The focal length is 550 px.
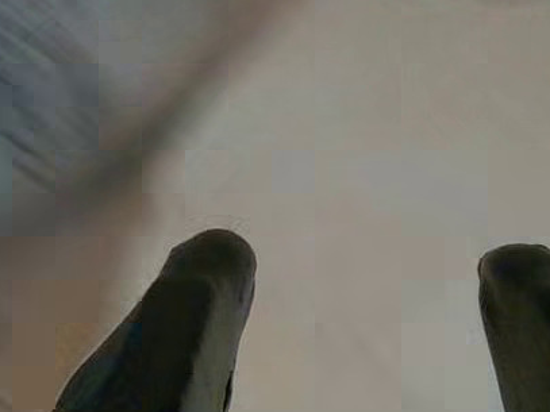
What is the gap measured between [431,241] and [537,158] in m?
0.15

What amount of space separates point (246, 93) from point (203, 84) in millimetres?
40

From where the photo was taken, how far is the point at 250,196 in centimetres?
38.3

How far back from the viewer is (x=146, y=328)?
0.07m

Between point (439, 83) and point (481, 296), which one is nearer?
point (481, 296)

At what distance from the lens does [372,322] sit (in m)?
0.30

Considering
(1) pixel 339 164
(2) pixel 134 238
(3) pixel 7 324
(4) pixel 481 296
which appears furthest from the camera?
(1) pixel 339 164

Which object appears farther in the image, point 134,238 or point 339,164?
point 339,164

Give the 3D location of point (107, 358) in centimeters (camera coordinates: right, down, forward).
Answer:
(-2.0, 1.8, 6.8)

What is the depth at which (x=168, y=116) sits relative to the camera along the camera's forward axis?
45.1cm

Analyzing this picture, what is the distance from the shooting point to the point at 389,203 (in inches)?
15.10

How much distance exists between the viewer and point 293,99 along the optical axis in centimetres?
49.1

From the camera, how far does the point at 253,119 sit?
18.17 inches

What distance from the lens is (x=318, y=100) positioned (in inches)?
19.47

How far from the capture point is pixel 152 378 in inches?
2.49

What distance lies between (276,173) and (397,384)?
0.18 m

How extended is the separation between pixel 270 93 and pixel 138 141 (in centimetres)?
13.4

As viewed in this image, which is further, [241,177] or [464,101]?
[464,101]

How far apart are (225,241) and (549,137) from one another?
0.45 meters

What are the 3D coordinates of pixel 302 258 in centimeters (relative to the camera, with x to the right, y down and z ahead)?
(1.7, 3.3, 34.0)

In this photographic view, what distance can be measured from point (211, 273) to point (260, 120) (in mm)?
384

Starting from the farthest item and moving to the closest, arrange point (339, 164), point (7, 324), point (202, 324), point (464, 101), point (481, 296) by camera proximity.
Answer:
point (464, 101), point (339, 164), point (7, 324), point (481, 296), point (202, 324)

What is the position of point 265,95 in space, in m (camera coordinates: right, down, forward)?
(-0.008, -0.099, 0.494)
